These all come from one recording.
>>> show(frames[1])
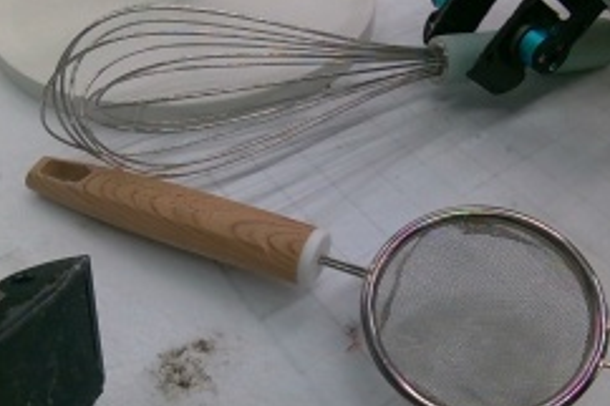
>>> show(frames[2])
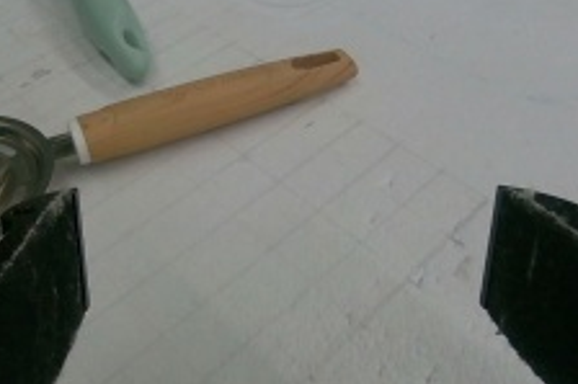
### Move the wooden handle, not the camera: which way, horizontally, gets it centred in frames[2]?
Right.

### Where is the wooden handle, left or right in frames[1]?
Left.

